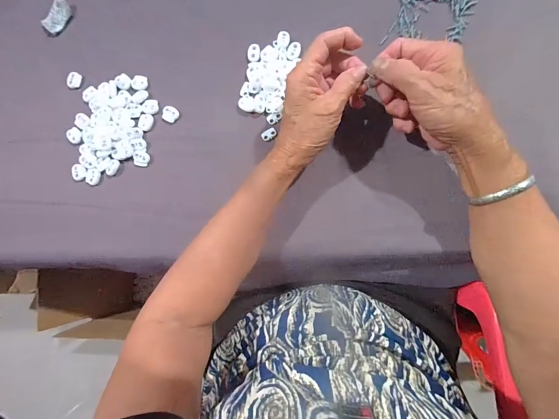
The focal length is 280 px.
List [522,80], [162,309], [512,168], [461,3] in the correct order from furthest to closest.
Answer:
[522,80]
[461,3]
[162,309]
[512,168]

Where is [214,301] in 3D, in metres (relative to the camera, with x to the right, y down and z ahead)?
(-0.070, 0.100, 0.297)

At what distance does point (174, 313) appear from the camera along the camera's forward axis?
279 mm

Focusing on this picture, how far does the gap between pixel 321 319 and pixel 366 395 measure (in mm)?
100

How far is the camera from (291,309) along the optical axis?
34.7 centimetres

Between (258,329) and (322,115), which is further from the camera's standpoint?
(258,329)

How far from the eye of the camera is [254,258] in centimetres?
31.3

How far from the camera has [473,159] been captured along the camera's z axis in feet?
0.82

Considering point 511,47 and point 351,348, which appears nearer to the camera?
point 351,348

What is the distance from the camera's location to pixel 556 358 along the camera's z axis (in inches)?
9.47

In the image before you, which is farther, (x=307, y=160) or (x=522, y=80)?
(x=522, y=80)

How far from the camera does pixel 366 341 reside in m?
0.29

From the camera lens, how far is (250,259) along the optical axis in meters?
0.31

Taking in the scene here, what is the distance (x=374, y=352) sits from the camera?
28.3 centimetres

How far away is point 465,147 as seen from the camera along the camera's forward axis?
0.25m

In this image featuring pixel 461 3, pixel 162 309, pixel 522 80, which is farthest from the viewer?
pixel 522 80

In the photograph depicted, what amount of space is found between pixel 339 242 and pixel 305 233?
1.70 inches

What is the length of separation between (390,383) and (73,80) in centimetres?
53.2

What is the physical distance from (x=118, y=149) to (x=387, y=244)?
36.1 centimetres

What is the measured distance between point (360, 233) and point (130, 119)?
13.11 inches

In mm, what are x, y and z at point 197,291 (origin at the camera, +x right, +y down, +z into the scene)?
(-86, 86, 288)

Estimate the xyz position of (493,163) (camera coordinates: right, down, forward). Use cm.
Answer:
(18.9, -4.1, 24.3)

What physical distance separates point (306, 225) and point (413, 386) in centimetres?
18.9
